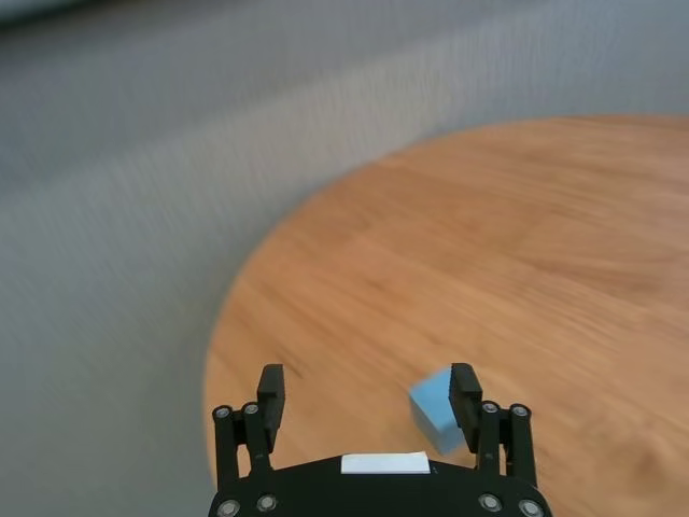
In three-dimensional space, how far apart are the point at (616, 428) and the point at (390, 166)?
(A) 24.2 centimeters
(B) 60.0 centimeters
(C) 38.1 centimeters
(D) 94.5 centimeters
C
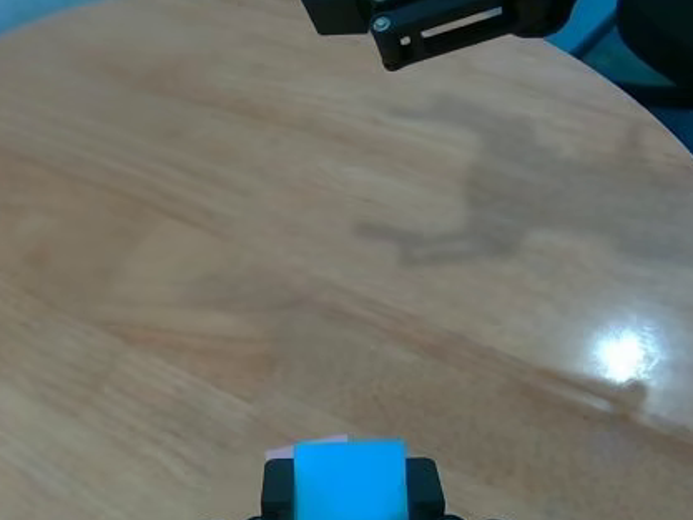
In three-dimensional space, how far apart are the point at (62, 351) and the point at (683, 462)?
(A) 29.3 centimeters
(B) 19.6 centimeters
A
